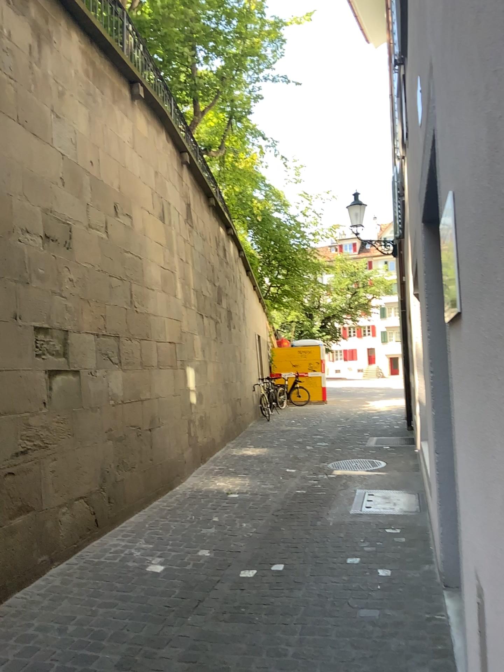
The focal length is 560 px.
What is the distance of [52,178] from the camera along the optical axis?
4.31m

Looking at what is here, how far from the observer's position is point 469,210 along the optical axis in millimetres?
1003

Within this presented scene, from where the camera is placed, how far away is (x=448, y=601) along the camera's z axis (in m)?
2.94

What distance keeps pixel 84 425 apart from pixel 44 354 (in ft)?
2.44

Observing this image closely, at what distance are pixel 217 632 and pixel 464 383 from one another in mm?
2296

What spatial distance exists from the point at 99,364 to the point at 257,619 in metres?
2.54

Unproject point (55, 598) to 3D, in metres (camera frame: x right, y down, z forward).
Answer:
(-1.17, 1.57, 3.33)

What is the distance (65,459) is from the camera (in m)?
4.11

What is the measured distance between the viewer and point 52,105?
4.54 meters

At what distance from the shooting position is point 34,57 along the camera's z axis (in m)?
4.28

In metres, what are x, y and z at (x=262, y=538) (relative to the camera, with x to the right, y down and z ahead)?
(0.07, 1.55, 4.27)

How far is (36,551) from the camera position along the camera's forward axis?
3645 millimetres

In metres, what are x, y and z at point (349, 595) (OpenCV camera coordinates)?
(0.54, 1.48, 3.16)

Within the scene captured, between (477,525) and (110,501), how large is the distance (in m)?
4.15

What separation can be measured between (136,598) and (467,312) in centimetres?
297

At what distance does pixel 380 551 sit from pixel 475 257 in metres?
3.35

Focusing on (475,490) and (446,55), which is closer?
(475,490)

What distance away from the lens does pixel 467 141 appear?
103cm

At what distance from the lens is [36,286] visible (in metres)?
3.93
